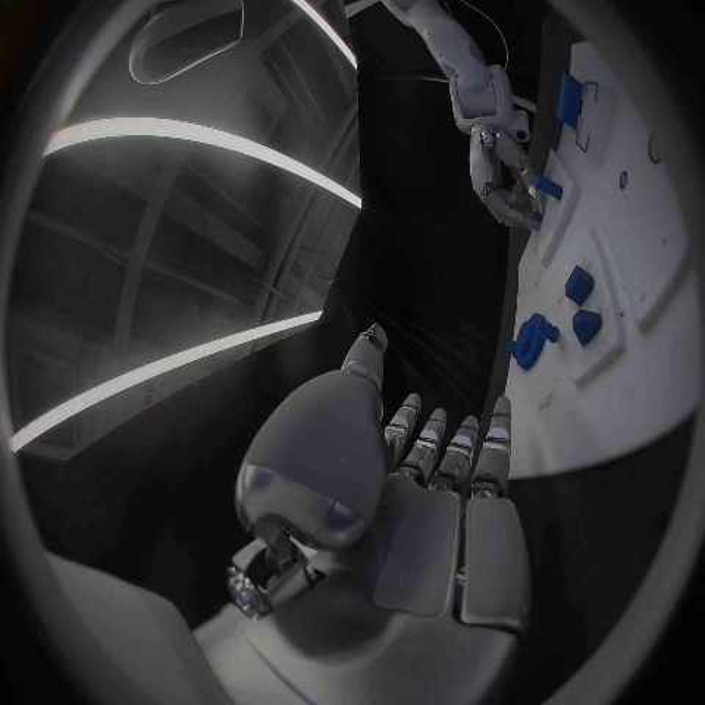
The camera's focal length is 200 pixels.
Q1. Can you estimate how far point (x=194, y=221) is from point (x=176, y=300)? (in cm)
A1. 70.0 cm

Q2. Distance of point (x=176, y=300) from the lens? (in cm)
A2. 162.6 cm

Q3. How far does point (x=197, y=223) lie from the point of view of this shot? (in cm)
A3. 149.1 cm

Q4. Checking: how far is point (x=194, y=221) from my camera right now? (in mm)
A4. 1456 mm

